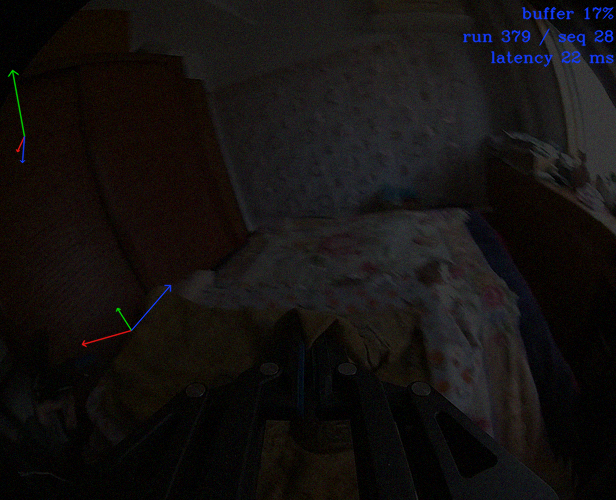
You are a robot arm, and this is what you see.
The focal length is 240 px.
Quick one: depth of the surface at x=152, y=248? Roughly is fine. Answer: 91 centimeters
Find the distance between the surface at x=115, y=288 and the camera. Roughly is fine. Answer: 73 centimeters
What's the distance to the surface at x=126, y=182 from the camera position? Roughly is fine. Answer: 76 centimeters
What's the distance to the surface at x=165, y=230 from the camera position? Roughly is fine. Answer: 99 centimeters
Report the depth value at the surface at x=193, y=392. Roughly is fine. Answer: 6 centimeters
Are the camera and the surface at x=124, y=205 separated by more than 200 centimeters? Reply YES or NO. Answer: NO
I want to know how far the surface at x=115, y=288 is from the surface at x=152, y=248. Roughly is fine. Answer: 26 centimeters
